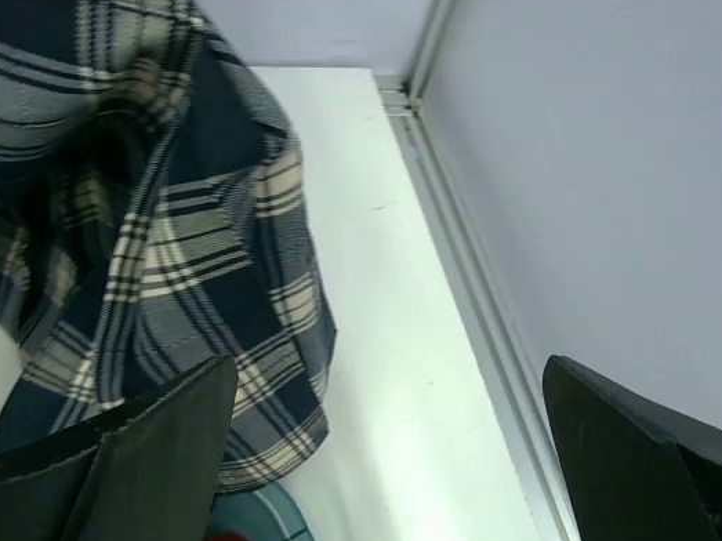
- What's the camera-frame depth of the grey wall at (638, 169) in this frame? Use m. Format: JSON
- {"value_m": 0.402}
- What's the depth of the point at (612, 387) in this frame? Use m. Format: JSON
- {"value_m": 0.112}
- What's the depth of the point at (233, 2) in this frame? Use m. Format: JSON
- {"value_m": 0.585}
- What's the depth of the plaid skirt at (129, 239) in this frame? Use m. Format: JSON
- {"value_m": 0.234}
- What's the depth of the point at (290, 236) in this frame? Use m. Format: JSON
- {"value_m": 0.229}
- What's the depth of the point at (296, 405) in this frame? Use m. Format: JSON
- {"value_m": 0.291}
